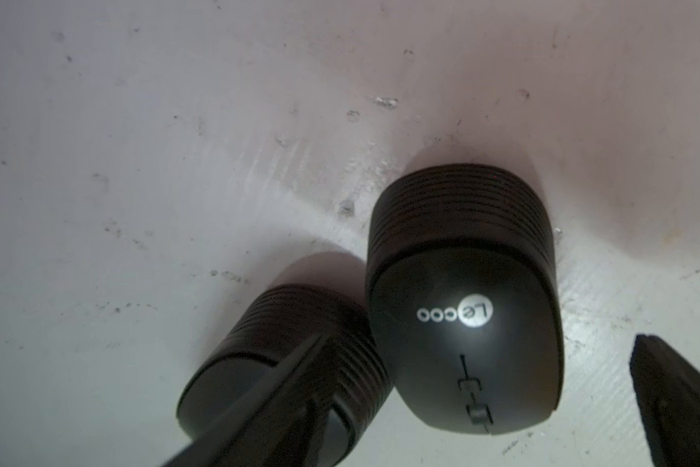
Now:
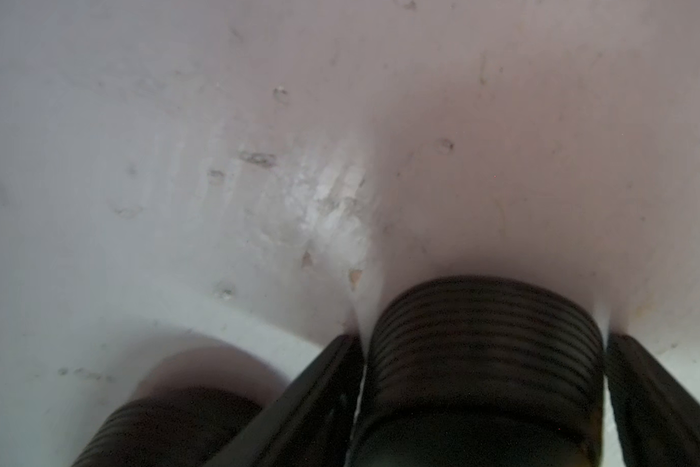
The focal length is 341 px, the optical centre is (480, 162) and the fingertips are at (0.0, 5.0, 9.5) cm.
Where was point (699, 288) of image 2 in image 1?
out of view
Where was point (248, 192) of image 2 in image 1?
[375, 128]
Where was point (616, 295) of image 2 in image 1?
[650, 223]
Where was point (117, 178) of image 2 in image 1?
[280, 115]
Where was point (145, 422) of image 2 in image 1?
[287, 301]
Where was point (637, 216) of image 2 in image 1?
[668, 155]
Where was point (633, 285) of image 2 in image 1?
[663, 216]
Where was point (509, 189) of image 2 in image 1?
[569, 130]
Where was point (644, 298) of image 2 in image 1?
[672, 227]
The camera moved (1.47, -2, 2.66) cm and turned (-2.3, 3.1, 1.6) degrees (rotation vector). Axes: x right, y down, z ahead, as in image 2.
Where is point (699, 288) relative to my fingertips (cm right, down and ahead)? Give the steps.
Same point in image 1: out of view, so can't triangulate
Depth by eye: about 8.9 cm
Right of the camera: about 5.7 cm
Down from the camera: about 3.1 cm
From the fingertips = (right, down, depth) - fingertips = (5.7, 3.1, 8.9) - (0.0, 5.0, 9.5) = (5.7, -1.9, -0.6) cm
Between the fingers? no
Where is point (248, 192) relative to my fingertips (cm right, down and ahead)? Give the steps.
Same point in image 1: (375, 128)
Lens distortion: small
With the camera's turn undone = (375, 128) rotated by (2.3, -3.1, -1.6) degrees = (353, 117)
Parallax in x = 353 - 248 = 105 px
Pixels from centre = 353 - 480 = -127 px
Depth = (focal length * move right - pixels from centre * move ahead) / parallax = (341 * 1.47 - (-127) * 2.66) / 105 = (501.27 - (-337.82)) / 105 = 839.09 / 105 = 8.0 cm
Right of the camera = (x - centre x) * depth / focal length = (248 - 480) * 8.0 / 341 = -5.4 cm
Down from the camera = (y - centre y) * depth / focal length = (192 - 162) * 8.0 / 341 = 0.7 cm
From the fingertips = (right, down, depth) - fingertips = (-5.4, 0.7, 8.0) - (0.0, 5.0, 9.5) = (-5.4, -4.3, -1.5) cm
Between the fingers? no
